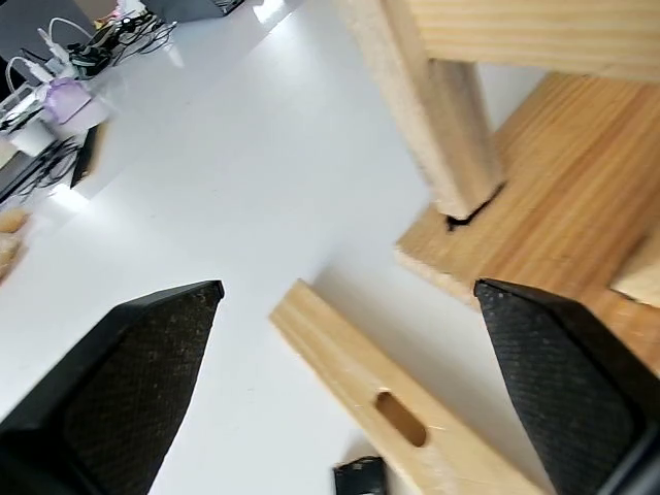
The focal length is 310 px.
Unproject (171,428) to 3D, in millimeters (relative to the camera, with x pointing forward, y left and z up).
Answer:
(73, 39, -37)

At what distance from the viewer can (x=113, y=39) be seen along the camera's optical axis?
0.93 metres

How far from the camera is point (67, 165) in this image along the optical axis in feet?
1.90

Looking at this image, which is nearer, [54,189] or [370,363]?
[370,363]

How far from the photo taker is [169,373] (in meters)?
0.07

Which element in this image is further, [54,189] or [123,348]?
[54,189]

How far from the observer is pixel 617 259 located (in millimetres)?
147

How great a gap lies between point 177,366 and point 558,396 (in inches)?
3.33

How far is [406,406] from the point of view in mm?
154

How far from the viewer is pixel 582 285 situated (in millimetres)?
149

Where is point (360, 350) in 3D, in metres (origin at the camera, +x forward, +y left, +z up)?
(0.180, -0.012, -0.048)

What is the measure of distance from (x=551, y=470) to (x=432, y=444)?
8.3 centimetres

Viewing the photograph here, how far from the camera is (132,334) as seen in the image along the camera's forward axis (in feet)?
0.20

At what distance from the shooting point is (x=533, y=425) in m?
0.07

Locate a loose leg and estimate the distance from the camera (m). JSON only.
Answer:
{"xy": [356, 386], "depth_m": 0.169}

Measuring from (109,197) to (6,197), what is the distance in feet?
1.23

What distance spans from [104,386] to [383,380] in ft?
0.44

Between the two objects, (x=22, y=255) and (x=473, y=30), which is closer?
(x=473, y=30)
